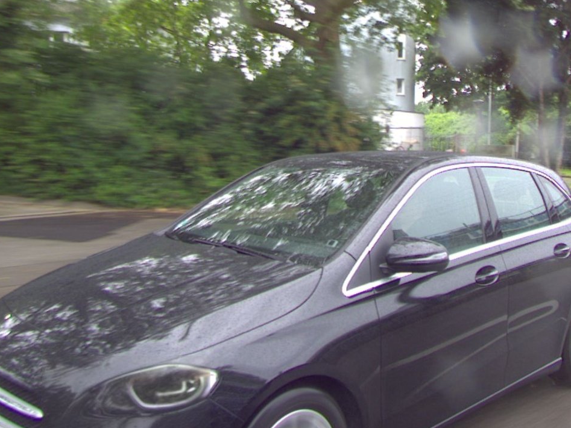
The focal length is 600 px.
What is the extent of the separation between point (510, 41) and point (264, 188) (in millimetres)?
19406

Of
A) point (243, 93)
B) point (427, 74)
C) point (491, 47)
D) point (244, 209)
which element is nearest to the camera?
point (244, 209)

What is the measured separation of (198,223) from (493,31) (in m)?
20.6

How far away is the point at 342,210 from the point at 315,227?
24 centimetres

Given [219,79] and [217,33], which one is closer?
[219,79]

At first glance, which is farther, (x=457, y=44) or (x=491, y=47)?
(x=491, y=47)

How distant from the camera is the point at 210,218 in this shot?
152 inches

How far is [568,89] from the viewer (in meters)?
23.1

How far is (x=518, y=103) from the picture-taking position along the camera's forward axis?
83.2 ft

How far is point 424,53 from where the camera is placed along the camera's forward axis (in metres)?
47.4

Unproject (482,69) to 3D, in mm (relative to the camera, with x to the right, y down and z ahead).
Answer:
(8361, -5912, 25070)

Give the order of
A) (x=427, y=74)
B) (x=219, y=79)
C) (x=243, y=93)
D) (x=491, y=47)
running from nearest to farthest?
(x=243, y=93)
(x=219, y=79)
(x=491, y=47)
(x=427, y=74)

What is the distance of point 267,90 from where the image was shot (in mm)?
15381

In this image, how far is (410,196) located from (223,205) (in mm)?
1418

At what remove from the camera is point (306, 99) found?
55.9 feet

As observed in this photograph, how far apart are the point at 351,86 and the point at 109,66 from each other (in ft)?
21.0

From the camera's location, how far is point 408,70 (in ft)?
159

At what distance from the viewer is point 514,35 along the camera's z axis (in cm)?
2066

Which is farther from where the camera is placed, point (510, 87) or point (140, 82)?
point (510, 87)

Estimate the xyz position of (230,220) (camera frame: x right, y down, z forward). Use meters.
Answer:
(-0.36, 0.04, 3.88)

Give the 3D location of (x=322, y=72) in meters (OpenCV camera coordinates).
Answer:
(0.92, -3.35, 14.53)

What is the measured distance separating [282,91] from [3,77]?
7.41 metres

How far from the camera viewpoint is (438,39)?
22508 millimetres
